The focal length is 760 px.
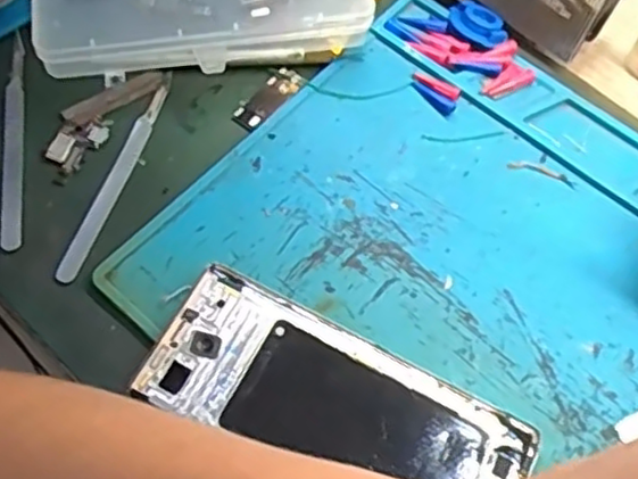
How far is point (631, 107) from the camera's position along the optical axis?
419 millimetres

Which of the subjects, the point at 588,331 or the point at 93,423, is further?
the point at 588,331

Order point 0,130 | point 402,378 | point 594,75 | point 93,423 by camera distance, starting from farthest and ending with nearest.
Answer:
1. point 594,75
2. point 0,130
3. point 402,378
4. point 93,423

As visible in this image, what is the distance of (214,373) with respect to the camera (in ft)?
1.07

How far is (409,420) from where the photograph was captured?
0.33 meters

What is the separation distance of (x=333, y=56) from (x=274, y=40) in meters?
0.04

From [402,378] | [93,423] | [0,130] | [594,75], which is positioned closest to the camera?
[93,423]

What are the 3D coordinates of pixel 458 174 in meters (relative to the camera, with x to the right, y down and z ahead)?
(0.070, -0.033, 0.387)

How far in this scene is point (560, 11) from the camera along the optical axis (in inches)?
16.30

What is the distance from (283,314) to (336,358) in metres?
0.03

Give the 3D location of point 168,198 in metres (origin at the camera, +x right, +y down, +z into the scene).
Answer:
(-0.074, -0.020, 0.372)

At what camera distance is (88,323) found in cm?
34.3

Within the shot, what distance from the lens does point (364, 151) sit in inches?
15.43

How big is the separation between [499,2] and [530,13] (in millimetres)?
18

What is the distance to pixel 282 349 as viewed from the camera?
1.084ft

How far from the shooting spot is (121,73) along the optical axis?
1.320 ft

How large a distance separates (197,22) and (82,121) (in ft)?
0.27

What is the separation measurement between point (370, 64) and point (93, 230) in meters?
0.17

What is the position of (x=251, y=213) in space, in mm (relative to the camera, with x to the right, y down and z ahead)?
(-33, -13, 369)

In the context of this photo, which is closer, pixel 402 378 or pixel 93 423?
pixel 93 423

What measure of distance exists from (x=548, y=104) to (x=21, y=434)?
308mm

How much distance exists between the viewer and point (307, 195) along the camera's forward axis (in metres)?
0.38

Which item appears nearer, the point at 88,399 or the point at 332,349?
the point at 88,399
